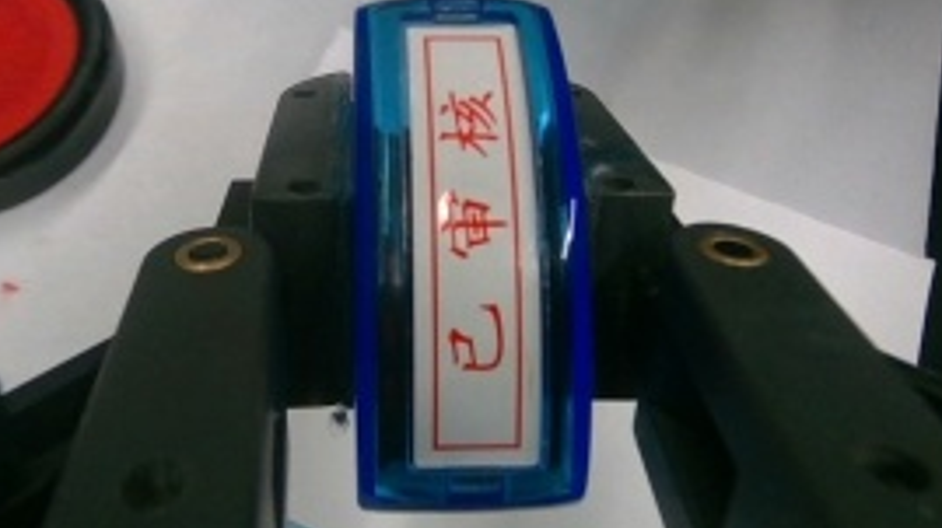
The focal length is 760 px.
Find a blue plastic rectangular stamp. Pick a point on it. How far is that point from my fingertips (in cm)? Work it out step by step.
Where the fingertips would meet: at (426, 156), depth ≈ 10.8 cm
Blue plastic rectangular stamp: at (471, 211), depth ≈ 8.2 cm
Forward = object depth − fingertip depth = 8.2 − 10.8 = -2.6 cm
Right of the fingertips ≈ 0.4 cm
Down from the fingertips ≈ 0.7 cm
Straight-line distance = √(forward² + right² + down²) = √((-2.6)² + 0.4² + 0.7²) = 2.7 cm
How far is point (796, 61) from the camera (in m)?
0.20
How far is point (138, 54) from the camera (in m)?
0.19
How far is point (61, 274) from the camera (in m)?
0.16
